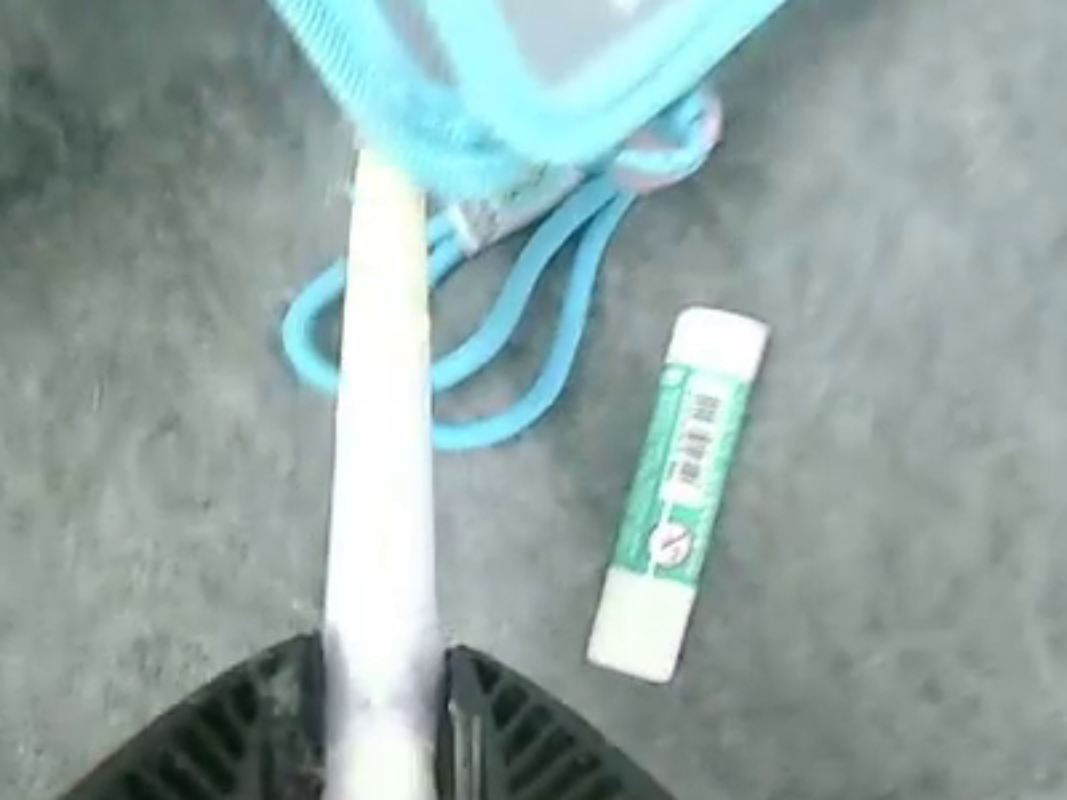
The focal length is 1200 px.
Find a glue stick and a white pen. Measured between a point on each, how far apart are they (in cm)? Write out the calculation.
Glue stick: at (673, 494), depth ≈ 26.5 cm
White pen: at (382, 494), depth ≈ 15.4 cm
Difference in the image plane ≈ 5.7 cm
Depth difference = 26.5 − 15.4 = 11.1 cm
Distance = √(difference in the image plane² + depth difference²) = √(5.7² + 11.1²) = 12.5 cm
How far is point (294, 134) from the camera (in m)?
0.259
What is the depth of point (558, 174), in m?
0.261
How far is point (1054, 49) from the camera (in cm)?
29.1
